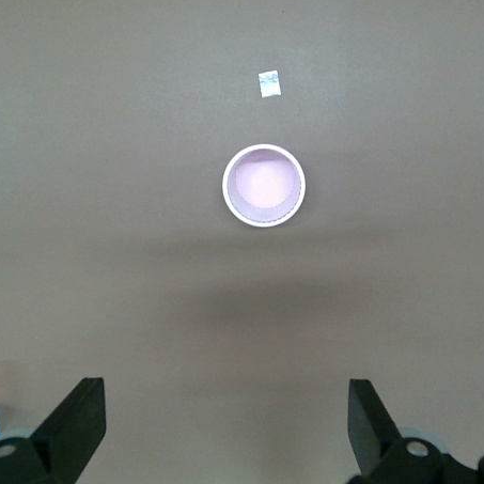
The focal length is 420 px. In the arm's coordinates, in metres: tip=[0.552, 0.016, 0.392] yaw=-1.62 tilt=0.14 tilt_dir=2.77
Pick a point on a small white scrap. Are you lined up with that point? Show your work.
Small white scrap: pixel (269, 83)
Spot straight below the gripper: (257, 227)
Offset right in the image ≈ 0.016 m
Offset up in the image ≈ 0.164 m
Image right, in the arm's axes = (cos(yaw), sin(yaw)) = (cos(-1.62), sin(-1.62)) = (-0.049, -0.999)
Image up, in the arm's axes = (-sin(yaw), cos(yaw)) = (0.999, -0.049)
Move = offset right * image right + offset up * image up = 0.016 * (-0.049, -0.999) + 0.164 * (0.999, -0.049) = (0.163, -0.024) m
Goal = tip + move = (0.552, 0.016) + (0.163, -0.024) = (0.715, -0.008) m
Length of the move = sqrt(0.163^2 + (-0.024)^2) = 0.165 m
Lined up (within 0.02 m)? 0.165 >= 0.02, so no
